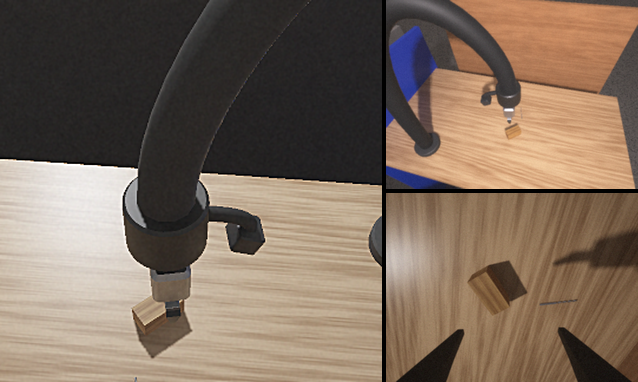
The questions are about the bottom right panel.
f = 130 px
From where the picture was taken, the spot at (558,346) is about 10.0 in away.
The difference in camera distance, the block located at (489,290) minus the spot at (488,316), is -2.0 in.
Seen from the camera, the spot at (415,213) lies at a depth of 6.0 in.
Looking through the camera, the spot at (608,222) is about 6.7 in away.
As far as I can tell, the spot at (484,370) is 10.6 in from the camera.
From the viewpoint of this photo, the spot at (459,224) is 6.3 in away.
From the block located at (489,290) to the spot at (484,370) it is 7.7 in.
